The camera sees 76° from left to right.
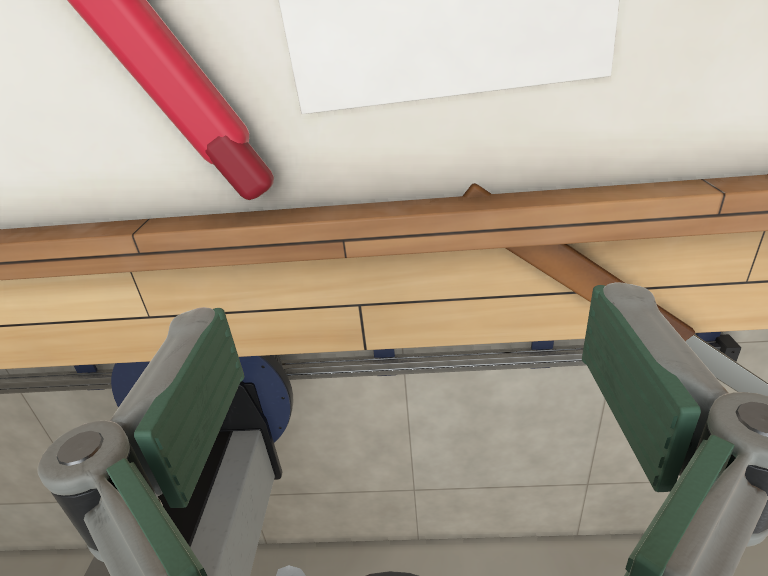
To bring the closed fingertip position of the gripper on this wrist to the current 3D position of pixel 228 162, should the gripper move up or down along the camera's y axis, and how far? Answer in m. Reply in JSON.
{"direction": "up", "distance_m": 0.093}

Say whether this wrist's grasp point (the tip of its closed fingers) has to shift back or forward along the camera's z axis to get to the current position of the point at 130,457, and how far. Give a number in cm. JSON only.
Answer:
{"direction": "back", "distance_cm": 4.0}

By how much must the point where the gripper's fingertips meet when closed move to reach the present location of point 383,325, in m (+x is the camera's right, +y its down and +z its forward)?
(-0.007, 0.021, 0.292)

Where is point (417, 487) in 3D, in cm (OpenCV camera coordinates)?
(11.8, 70.4, 173.4)

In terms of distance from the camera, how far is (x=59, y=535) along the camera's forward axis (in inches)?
76.47

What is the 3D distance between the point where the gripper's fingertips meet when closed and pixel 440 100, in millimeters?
232

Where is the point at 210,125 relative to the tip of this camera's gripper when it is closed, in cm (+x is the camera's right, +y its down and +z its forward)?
(-11.5, -11.3, 17.1)

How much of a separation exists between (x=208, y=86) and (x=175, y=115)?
0.03m

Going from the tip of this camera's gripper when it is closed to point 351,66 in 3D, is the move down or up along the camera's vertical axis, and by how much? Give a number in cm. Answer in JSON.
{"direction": "up", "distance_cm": 15.2}

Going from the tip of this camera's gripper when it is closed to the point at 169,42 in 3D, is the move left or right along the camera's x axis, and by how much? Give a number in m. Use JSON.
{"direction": "left", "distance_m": 0.132}

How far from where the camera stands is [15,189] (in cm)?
36.1

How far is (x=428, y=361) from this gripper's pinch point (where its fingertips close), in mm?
1265

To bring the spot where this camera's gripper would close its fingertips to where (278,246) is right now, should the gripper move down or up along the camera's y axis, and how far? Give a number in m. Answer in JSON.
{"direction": "up", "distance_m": 0.041}

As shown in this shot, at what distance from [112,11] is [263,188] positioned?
12.6cm

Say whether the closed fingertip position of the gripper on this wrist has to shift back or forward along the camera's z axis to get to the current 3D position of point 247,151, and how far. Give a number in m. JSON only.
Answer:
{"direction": "forward", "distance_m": 0.183}

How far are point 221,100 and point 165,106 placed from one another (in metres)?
0.03

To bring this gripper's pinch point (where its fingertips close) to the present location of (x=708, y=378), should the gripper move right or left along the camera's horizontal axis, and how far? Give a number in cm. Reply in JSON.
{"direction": "right", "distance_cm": 5.6}

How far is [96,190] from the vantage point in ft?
1.18

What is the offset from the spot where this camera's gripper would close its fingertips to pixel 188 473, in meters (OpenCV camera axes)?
(-0.050, 0.029, -0.027)

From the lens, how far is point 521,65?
308 mm
